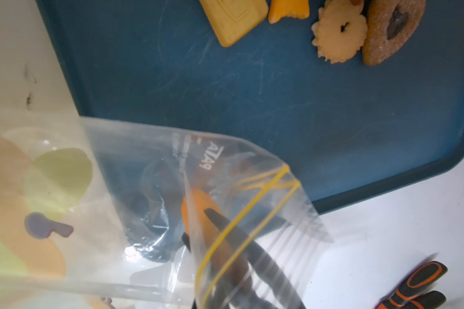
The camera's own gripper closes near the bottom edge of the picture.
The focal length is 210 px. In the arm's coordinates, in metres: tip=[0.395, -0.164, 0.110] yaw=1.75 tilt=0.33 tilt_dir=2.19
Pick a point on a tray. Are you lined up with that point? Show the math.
Tray: pixel (237, 110)
Going straight down, the gripper lands at: (181, 210)
Error right in the picture ≈ 0.045 m
Error up in the picture ≈ 0.076 m
Picture right, in the arm's axes = (cos(yaw), sin(yaw)) = (cos(1.75), sin(1.75)) = (-0.178, 0.984)
Picture up, in the arm's axes = (-sin(yaw), cos(yaw)) = (-0.984, -0.178)
Move = error right × picture right + error up × picture up = 0.045 × (-0.178, 0.984) + 0.076 × (-0.984, -0.178) = (-0.083, 0.031) m
Goal = tip + move = (0.395, -0.164) + (-0.083, 0.031) = (0.312, -0.133) m
Distance to move = √((-0.083)² + 0.031²) = 0.089 m
Lined up (within 0.02 m)? 0.089 ≥ 0.02, so no
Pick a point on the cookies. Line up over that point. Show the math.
Cookies: pixel (337, 34)
Going straight down, the gripper lands at: (181, 210)
Error right in the picture ≈ 0.118 m
Error up in the picture ≈ 0.125 m
Picture right, in the arm's axes = (cos(yaw), sin(yaw)) = (cos(1.75), sin(1.75)) = (-0.178, 0.984)
Picture up, in the arm's axes = (-sin(yaw), cos(yaw)) = (-0.984, -0.178)
Move = error right × picture right + error up × picture up = 0.118 × (-0.178, 0.984) + 0.125 × (-0.984, -0.178) = (-0.144, 0.094) m
Goal = tip + move = (0.395, -0.164) + (-0.144, 0.094) = (0.251, -0.070) m
Distance to move = √((-0.144)² + 0.094²) = 0.172 m
Lined up already (within 0.02 m)? 0.172 ≥ 0.02, so no
